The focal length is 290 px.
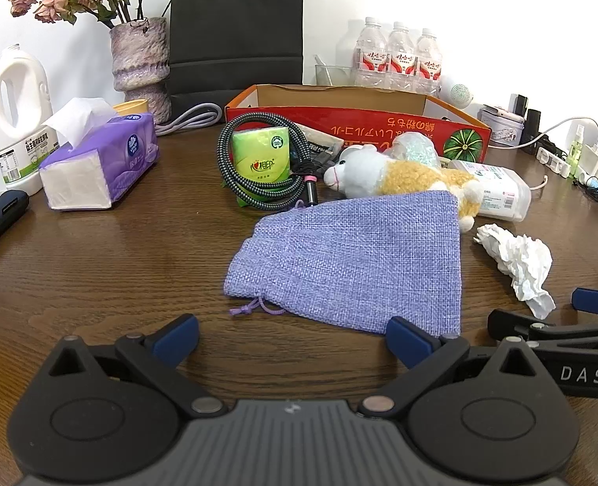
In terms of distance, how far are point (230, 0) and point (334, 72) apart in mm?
271

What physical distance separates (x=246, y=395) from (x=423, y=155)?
9.46 inches

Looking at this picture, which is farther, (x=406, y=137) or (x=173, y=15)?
(x=173, y=15)

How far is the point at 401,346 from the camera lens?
0.12 m

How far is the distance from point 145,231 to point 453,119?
45.5 cm

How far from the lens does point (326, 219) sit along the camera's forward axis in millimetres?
204

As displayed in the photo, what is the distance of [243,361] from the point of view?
142mm

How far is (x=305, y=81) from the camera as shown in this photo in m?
0.57

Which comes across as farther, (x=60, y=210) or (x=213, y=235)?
(x=60, y=210)

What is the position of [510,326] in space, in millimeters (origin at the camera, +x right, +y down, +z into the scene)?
(123, 48, 133)

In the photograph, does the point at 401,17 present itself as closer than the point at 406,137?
No

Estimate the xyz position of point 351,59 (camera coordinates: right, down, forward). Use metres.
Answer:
(0.117, -0.403, 0.550)

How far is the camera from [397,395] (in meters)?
0.06

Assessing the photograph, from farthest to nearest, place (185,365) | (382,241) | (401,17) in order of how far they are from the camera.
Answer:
(401,17)
(382,241)
(185,365)

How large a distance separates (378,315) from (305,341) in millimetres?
44

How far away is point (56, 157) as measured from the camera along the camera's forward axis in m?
0.22

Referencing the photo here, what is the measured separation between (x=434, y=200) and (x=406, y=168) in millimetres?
37

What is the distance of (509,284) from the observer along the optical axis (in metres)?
0.19

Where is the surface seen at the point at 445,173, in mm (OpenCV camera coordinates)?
(118, -56, 212)

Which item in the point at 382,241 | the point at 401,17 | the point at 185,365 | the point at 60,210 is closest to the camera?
the point at 185,365

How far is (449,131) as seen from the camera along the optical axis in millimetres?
305

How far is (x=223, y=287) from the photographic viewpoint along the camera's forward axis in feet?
0.56

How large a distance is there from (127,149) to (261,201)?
0.591 ft
